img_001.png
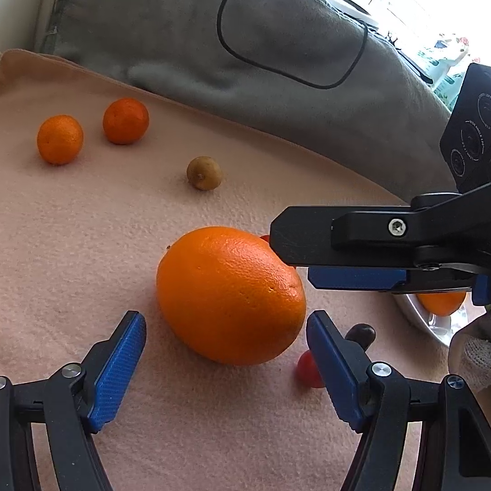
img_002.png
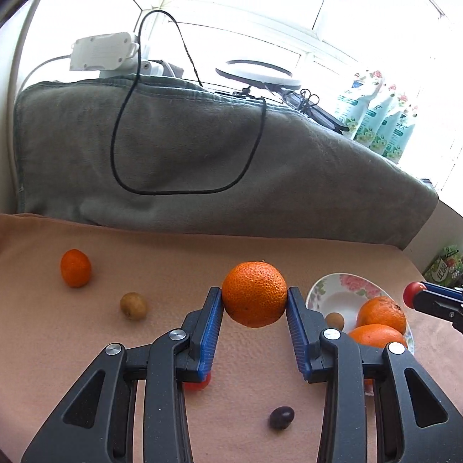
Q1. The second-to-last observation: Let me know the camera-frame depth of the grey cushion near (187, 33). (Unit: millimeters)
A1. 223 mm

